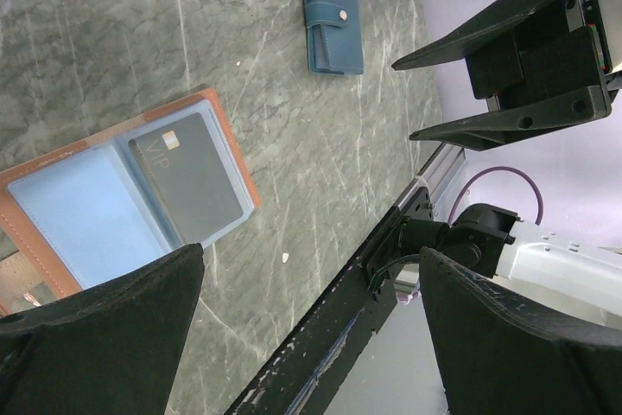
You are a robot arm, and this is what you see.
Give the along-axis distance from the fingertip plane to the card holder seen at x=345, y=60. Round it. 28 centimetres
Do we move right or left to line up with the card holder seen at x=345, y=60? right
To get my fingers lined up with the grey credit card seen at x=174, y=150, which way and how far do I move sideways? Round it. 10 centimetres left
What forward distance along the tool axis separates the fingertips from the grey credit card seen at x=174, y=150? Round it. 11 centimetres
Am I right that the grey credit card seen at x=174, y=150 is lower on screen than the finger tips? no
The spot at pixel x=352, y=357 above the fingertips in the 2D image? no
